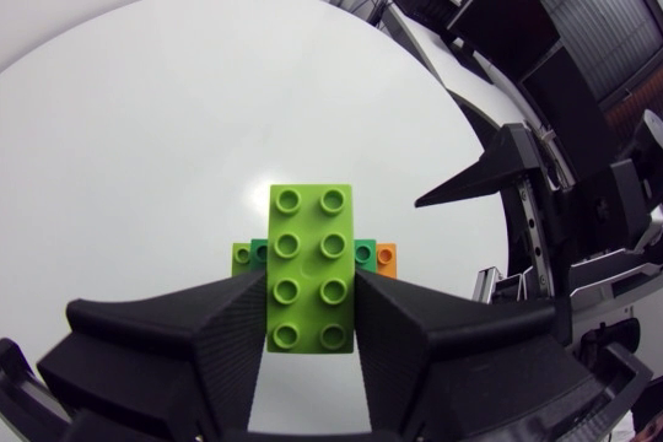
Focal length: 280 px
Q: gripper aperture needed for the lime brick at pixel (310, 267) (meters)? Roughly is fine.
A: 0.03 meters
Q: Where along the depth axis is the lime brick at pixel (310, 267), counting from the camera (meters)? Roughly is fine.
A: 0.09 meters from the camera.
